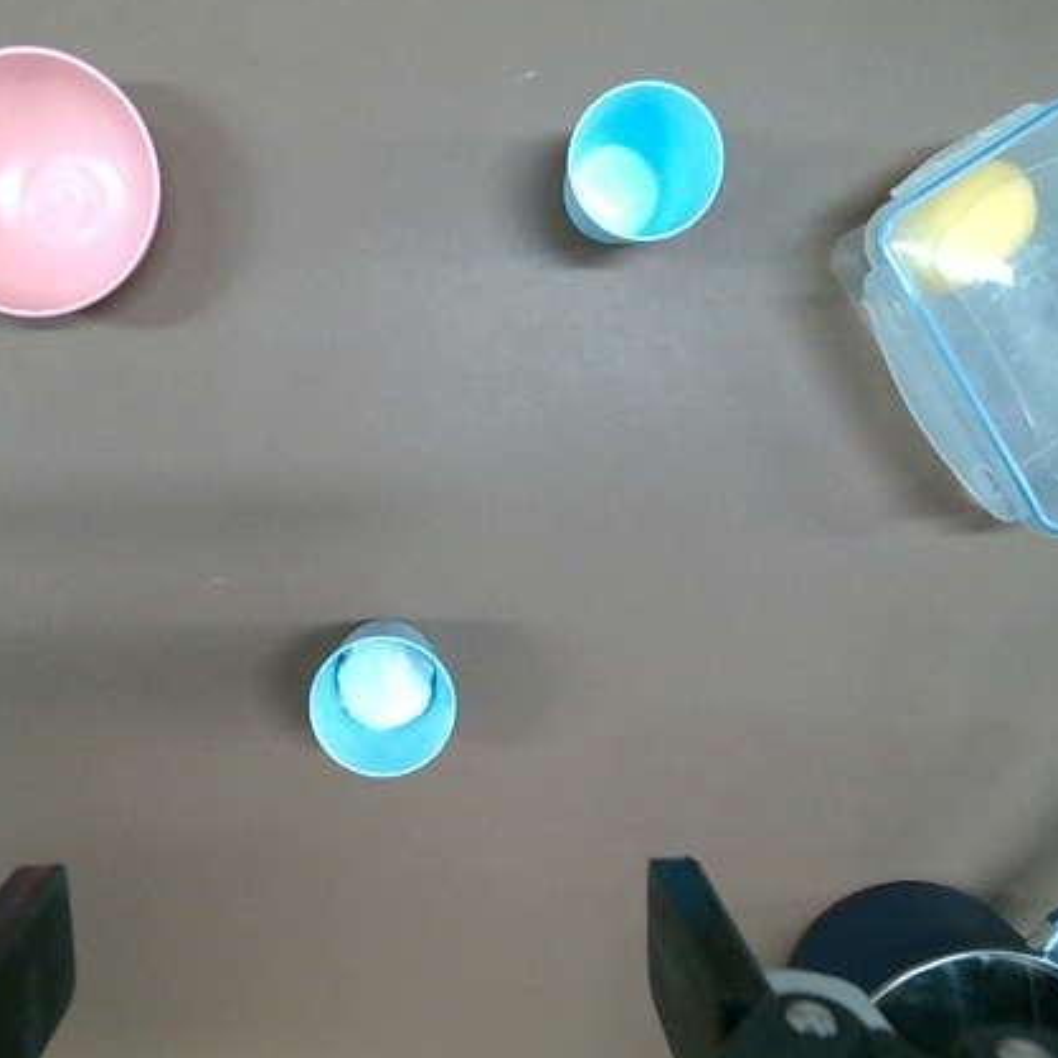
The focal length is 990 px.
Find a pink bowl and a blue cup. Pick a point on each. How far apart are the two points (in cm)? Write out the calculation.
Pink bowl: pixel (29, 176), depth ≈ 53.7 cm
Blue cup: pixel (643, 150), depth ≈ 54.1 cm
Gap across the image ≈ 33.9 cm
Depth gap = 54.1 − 53.7 = 0.4 cm
Distance = √(gap across the image² + depth gap²) = √(33.9² + 0.4²) = 33.9 cm
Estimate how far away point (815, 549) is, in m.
0.584
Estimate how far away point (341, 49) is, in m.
0.545
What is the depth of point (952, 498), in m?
0.580
